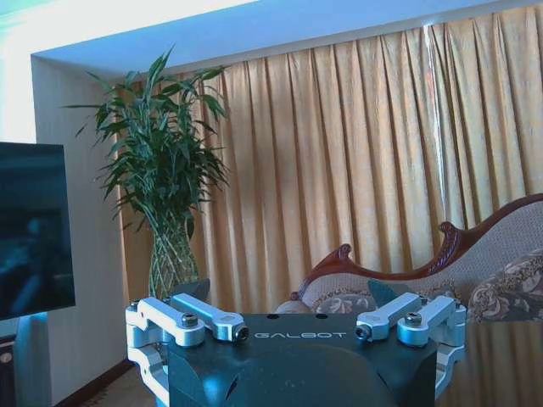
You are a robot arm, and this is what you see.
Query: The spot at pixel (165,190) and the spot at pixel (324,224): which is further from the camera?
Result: The spot at pixel (324,224) is further.
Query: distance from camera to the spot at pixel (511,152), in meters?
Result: I'd estimate 2.27 meters.
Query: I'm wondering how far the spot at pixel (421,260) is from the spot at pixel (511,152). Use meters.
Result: I get 0.96 meters.
